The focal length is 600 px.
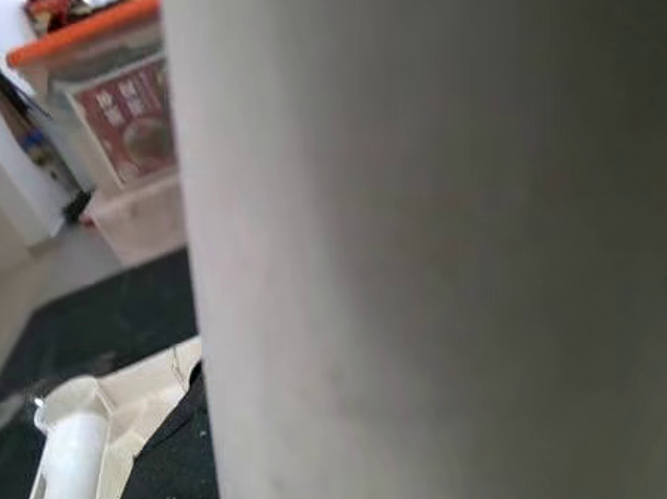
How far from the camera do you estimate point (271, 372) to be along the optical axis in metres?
0.06

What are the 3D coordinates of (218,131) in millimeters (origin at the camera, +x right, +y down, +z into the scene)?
(-10, -10, 51)

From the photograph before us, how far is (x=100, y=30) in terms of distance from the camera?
0.95 m

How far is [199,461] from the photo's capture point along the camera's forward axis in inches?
2.86

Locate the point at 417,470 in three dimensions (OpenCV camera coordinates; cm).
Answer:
(0.8, 2.0, 5.4)

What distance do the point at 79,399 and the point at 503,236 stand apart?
489 mm

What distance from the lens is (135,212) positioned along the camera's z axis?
104.4cm

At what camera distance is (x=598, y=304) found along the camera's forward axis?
0.153 ft

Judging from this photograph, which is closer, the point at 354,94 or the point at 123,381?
the point at 354,94

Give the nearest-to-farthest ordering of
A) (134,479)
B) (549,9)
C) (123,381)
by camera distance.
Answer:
(549,9) → (134,479) → (123,381)

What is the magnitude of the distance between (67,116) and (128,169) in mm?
130

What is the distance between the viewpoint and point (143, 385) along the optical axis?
0.45 m

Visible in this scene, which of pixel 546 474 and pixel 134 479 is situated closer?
pixel 546 474

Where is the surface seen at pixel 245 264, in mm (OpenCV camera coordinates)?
(-8, 1, 53)

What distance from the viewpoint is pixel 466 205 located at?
1.79 inches

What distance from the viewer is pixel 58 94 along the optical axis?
3.259ft

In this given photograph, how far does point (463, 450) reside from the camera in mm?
53

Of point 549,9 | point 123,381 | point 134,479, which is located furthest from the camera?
point 123,381
